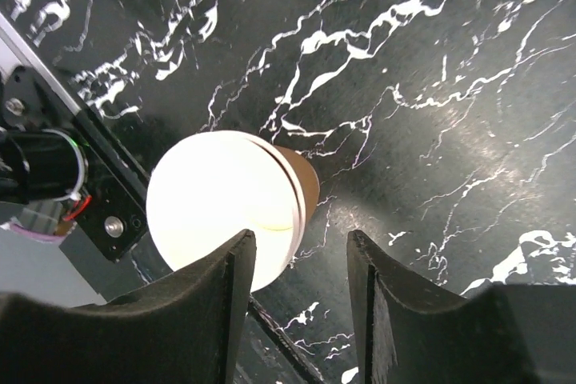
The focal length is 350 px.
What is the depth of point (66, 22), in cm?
31.0
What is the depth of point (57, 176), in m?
0.289
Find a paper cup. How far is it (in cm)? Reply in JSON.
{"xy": [226, 201], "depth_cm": 18.1}
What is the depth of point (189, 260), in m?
0.192
